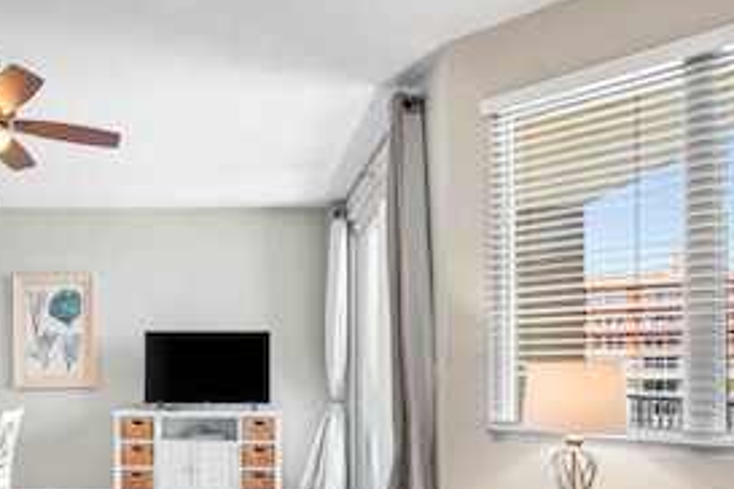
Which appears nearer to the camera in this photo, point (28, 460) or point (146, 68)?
point (146, 68)

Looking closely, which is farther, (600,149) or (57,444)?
(57,444)

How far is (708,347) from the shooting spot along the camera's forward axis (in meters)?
2.51

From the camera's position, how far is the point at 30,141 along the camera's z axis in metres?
3.91

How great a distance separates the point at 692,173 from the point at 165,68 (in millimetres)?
2209

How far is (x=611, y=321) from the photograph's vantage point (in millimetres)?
2714

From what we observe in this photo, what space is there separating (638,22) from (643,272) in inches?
35.8

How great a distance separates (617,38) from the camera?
2.83m

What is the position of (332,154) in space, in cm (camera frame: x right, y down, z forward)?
(-29, -55, 448)

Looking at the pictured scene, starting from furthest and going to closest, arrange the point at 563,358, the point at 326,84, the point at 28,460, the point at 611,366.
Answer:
the point at 28,460 → the point at 326,84 → the point at 563,358 → the point at 611,366

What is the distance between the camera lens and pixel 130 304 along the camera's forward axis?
5.36 m

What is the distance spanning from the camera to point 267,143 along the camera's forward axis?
4.19 metres

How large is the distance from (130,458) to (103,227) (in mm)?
2039

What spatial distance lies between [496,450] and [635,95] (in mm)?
1451

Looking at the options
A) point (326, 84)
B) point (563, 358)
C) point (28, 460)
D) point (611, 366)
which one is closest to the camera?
point (611, 366)

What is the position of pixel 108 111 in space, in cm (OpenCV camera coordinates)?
(-143, -71, 350)

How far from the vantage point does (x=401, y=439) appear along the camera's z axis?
2885 millimetres

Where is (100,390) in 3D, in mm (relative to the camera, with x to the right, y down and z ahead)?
(-2349, 1272, 5180)

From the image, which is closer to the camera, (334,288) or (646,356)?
(646,356)

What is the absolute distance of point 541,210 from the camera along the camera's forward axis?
9.57 ft

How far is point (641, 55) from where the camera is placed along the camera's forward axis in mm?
2744

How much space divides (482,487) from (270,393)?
2.92m

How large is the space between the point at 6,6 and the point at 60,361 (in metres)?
3.52
